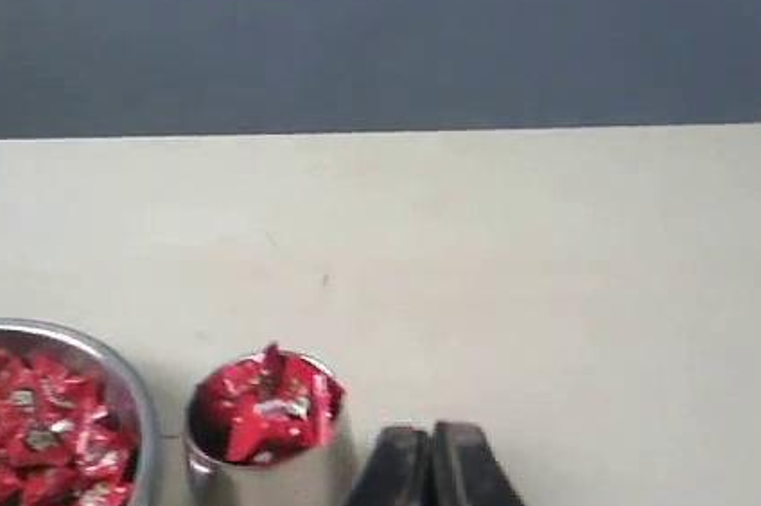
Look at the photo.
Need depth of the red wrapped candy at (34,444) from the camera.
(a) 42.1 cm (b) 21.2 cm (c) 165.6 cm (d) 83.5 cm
(a)
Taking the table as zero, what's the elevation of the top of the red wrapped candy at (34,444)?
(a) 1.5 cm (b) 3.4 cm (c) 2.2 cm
(b)
